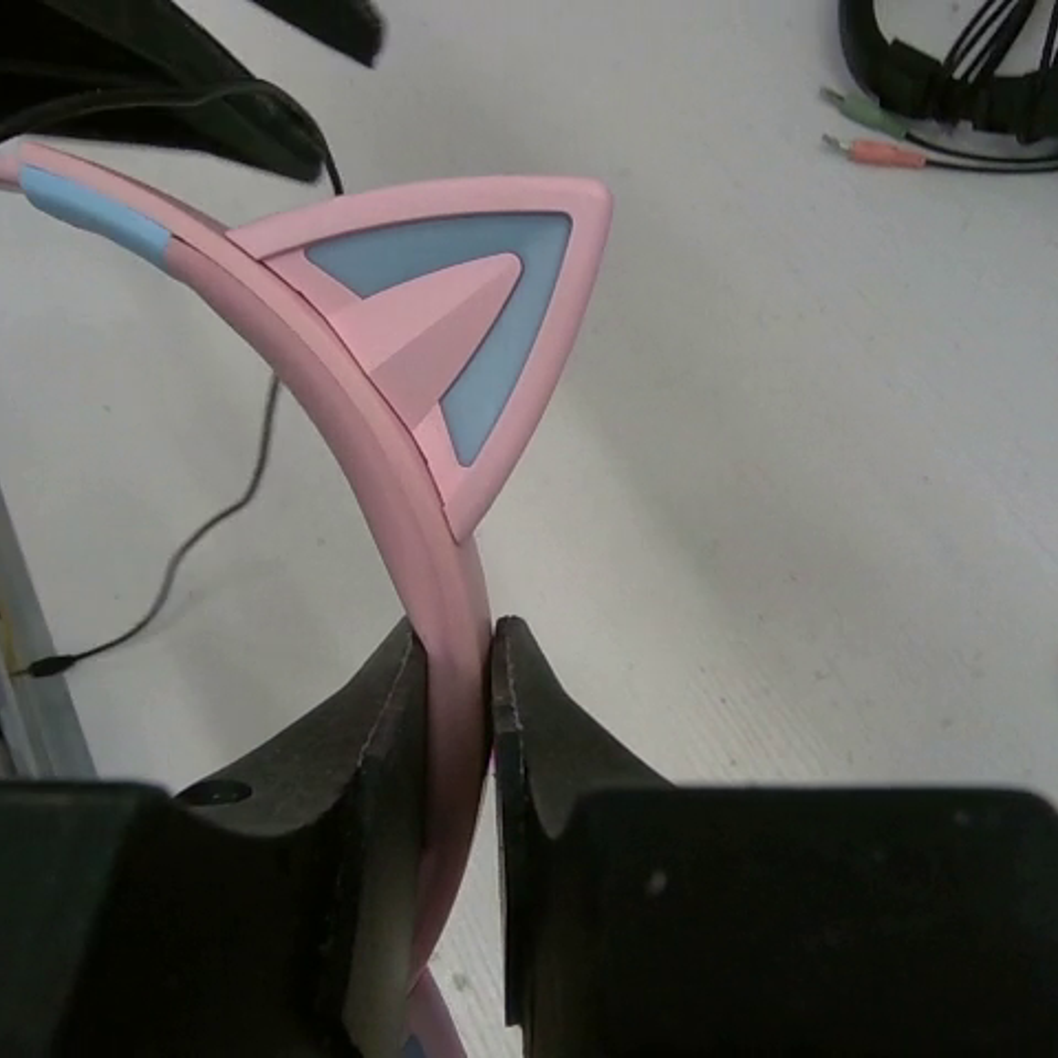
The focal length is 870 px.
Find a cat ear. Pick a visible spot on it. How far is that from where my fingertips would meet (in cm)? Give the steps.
Where the fingertips would meet: at (466, 638), depth ≈ 14.9 cm
Cat ear: at (450, 285), depth ≈ 11.3 cm
Forward = object depth - fingertip depth = 11.3 - 14.9 = -3.6 cm
Right of the fingertips ≈ -0.1 cm
Down from the fingertips ≈ -5.0 cm
Straight-line distance = √(forward² + right² + down²) = √((-3.6)² + (-0.1)² + (-5.0)²) = 6.2 cm
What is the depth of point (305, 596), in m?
0.38
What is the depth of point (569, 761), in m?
0.09
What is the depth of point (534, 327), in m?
0.12
